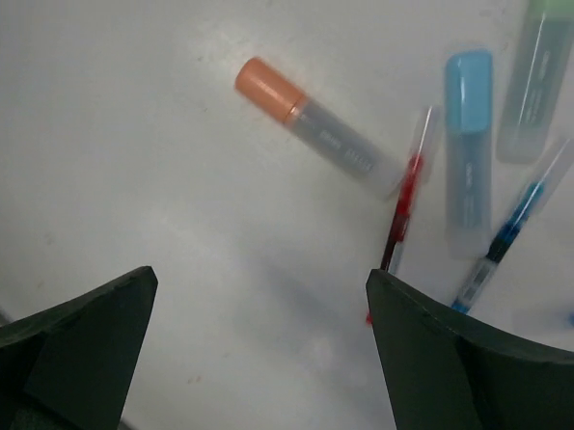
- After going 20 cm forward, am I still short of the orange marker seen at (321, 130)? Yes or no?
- No
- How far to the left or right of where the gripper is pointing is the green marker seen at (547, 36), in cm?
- Should be 15.7 cm to the right.
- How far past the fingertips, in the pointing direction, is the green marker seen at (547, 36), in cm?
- I'd say 13.6 cm.
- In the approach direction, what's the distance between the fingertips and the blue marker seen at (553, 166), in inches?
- Still 3.5 in.
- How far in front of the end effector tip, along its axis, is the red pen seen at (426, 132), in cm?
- Approximately 11.1 cm.
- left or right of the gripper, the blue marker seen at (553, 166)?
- Confirmed: right.
